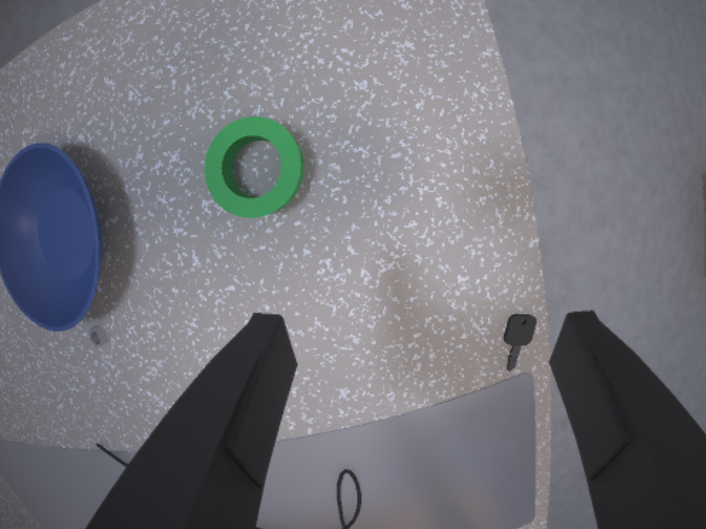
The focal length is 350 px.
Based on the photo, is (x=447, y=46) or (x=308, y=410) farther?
(x=308, y=410)

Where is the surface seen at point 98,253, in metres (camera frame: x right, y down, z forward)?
(-0.142, -0.002, 0.159)

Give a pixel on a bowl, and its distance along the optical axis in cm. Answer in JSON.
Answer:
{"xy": [47, 236], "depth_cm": 18.2}

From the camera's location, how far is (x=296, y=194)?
0.189 m

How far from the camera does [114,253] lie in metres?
0.191

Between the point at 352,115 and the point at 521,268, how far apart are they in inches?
5.55

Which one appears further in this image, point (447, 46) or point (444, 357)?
point (444, 357)

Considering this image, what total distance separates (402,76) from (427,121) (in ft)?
0.102

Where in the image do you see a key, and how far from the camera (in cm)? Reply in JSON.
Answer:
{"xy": [518, 334], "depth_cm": 21.0}

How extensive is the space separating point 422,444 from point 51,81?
378 mm

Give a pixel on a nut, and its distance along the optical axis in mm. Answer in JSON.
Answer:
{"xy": [94, 336], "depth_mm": 199}

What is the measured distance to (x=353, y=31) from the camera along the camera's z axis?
170 millimetres

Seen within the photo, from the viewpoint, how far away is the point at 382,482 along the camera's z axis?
0.235m

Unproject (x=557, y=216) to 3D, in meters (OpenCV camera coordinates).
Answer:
(0.698, -0.155, 1.039)

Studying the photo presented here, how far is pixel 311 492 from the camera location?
0.234 metres

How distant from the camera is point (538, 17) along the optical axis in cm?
88.1

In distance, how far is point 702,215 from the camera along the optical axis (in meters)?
1.076

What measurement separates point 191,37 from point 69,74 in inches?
4.10

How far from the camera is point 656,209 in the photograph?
1.055 metres
